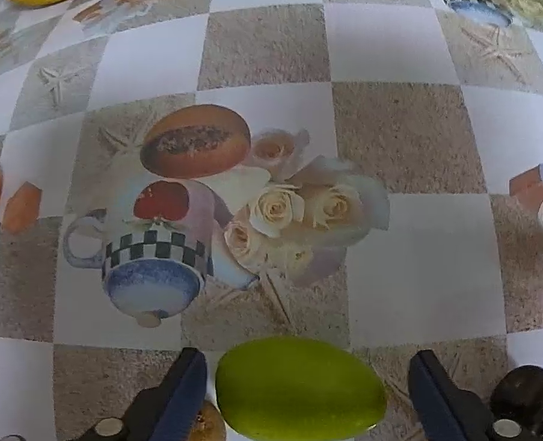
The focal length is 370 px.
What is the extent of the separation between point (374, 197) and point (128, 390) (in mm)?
131

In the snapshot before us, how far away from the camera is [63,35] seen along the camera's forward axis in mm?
217

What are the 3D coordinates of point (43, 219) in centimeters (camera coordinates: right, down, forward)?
(-11.8, -0.3, 16.6)

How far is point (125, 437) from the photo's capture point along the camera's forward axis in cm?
6.8

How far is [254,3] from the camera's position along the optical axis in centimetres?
19.8

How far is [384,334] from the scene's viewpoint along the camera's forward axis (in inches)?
5.16

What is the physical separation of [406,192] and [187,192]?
3.71 inches

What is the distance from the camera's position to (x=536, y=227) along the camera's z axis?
13.6 cm

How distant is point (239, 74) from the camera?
17.9 centimetres

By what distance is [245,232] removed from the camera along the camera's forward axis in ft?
0.492

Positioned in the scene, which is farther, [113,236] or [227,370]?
[113,236]

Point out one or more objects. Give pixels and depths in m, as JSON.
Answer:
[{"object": "green mango", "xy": [300, 391], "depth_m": 0.099}]

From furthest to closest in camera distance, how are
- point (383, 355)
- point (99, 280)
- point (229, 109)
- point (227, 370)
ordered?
point (229, 109)
point (99, 280)
point (383, 355)
point (227, 370)

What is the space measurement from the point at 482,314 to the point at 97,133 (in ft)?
0.664

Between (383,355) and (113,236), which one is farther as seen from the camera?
(113,236)

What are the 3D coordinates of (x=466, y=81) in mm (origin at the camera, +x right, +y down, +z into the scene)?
(100, -76, 165)

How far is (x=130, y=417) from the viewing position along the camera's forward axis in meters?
0.075

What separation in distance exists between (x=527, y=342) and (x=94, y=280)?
19.1cm
